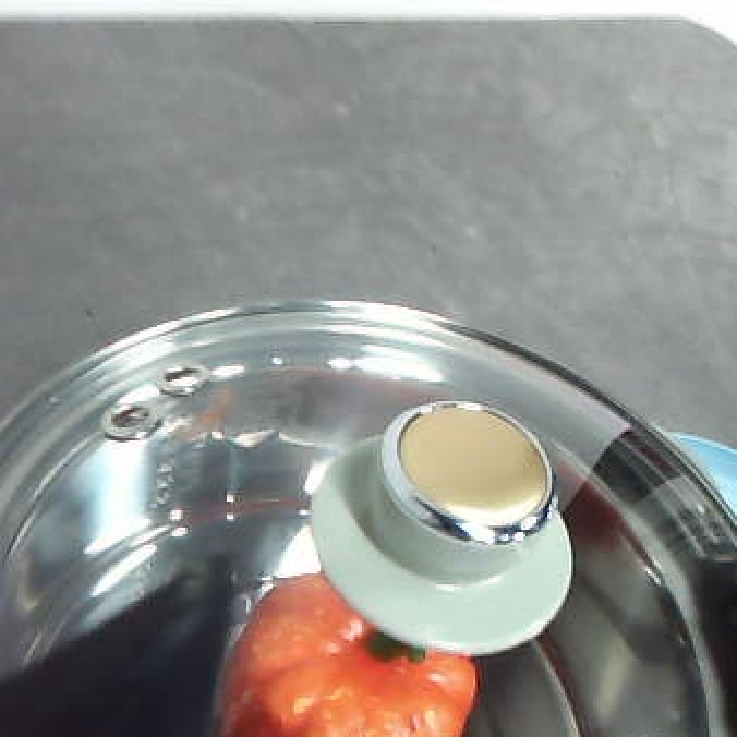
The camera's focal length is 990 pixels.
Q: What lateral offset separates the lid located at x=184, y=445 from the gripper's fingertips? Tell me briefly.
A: Looks like 4 inches left.
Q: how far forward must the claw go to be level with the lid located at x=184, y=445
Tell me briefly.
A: Approximately 7 inches.
